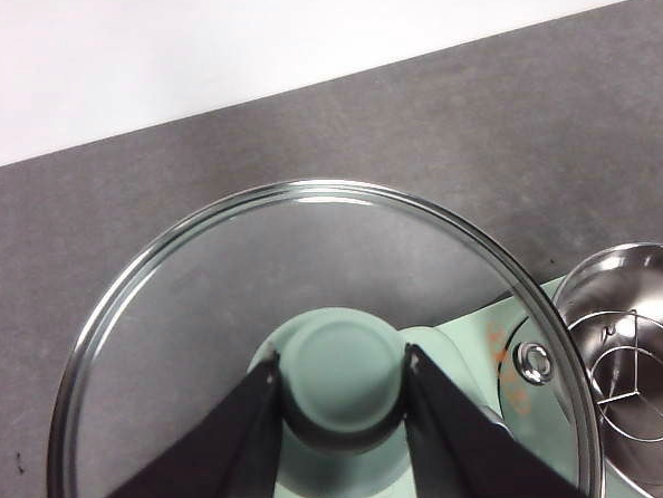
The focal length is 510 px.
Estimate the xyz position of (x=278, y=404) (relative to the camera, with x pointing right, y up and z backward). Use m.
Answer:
(-0.011, -0.034, -0.110)

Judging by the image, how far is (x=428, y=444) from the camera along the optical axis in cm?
9.7

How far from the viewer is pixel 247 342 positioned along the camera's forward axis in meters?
0.180

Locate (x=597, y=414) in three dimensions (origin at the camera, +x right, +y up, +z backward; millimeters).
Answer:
(79, -50, -151)

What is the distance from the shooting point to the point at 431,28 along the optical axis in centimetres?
56.2

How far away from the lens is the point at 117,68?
45.2 cm

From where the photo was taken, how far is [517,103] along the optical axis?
1.825 feet

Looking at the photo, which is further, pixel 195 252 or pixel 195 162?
pixel 195 162

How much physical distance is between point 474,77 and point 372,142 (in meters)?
0.155

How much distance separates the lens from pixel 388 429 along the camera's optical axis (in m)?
0.107

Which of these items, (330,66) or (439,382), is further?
(330,66)

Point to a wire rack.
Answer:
(636,372)

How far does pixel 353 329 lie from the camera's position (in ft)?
0.378

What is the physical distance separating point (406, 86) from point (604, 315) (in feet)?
1.077

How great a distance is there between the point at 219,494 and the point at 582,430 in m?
0.118

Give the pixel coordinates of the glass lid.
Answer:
(314, 344)

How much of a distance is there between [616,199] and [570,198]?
0.152 ft

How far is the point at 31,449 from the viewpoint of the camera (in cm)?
37.6

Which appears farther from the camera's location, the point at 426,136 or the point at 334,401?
the point at 426,136
